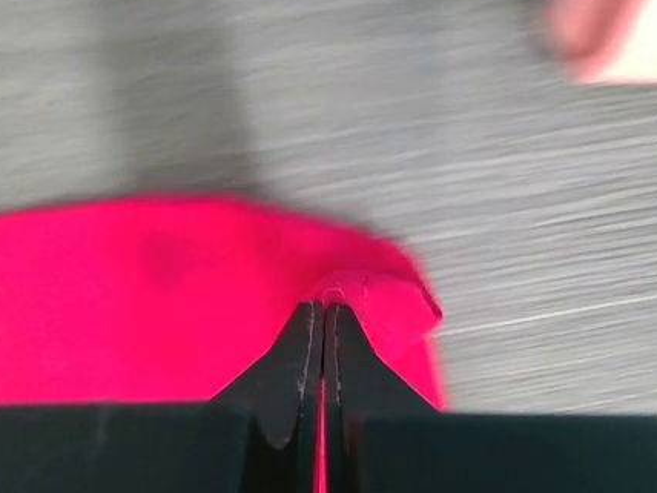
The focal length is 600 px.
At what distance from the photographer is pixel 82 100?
0.478 ft

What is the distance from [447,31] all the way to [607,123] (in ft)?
0.18

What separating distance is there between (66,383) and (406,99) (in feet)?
0.40

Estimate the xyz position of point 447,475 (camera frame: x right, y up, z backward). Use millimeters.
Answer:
(6, -12, -33)

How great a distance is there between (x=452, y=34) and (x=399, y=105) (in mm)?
22

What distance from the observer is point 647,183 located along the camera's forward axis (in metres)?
0.18

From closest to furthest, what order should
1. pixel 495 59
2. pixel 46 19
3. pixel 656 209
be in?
pixel 46 19, pixel 495 59, pixel 656 209

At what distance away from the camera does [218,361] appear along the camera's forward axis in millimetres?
175

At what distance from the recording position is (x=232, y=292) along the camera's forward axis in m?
0.17

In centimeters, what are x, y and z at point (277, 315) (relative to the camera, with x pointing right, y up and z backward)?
(-1.5, -2.0, -17.3)

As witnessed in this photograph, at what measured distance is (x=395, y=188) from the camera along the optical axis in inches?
6.58

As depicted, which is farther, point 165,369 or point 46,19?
point 165,369

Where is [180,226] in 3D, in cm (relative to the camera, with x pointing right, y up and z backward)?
(-3.9, 0.5, -15.9)

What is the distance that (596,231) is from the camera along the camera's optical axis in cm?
18.3

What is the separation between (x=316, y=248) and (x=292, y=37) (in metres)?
0.06

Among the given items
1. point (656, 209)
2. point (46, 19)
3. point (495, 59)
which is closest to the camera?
point (46, 19)

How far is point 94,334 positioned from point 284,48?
0.09m

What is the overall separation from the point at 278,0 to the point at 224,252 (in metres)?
0.07

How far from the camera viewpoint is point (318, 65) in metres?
0.15

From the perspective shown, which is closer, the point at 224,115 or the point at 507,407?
the point at 224,115

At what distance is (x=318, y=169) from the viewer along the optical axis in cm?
16.1

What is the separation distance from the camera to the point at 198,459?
0.04 metres

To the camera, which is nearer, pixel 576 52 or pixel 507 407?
pixel 576 52
